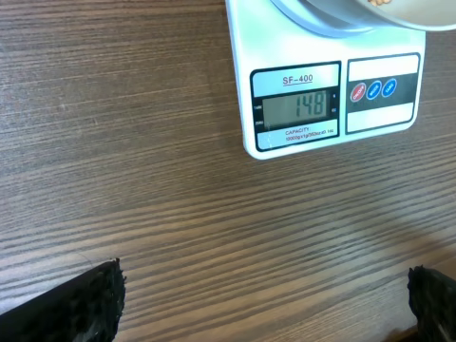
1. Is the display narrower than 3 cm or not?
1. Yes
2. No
1
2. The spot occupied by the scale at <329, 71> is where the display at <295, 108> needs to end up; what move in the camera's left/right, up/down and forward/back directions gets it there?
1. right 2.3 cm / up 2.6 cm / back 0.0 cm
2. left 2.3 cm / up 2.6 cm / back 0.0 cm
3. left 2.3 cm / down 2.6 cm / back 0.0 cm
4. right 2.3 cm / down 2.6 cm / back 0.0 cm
1
